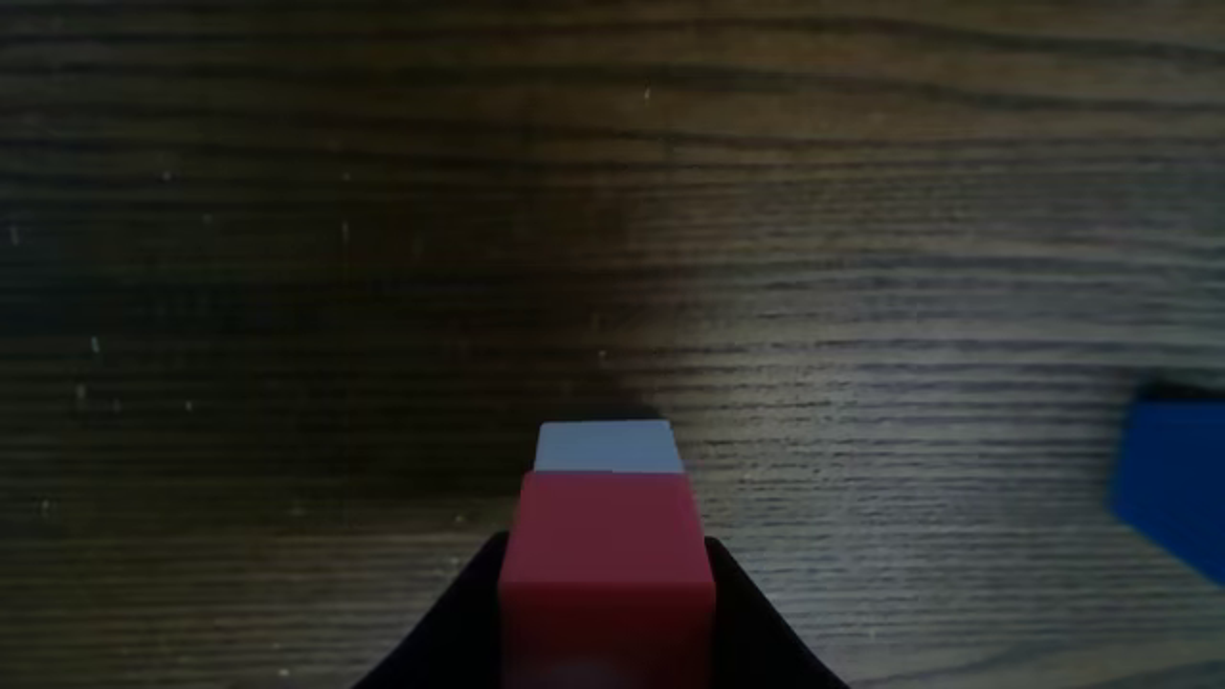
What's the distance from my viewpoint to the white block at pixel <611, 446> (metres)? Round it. 0.11
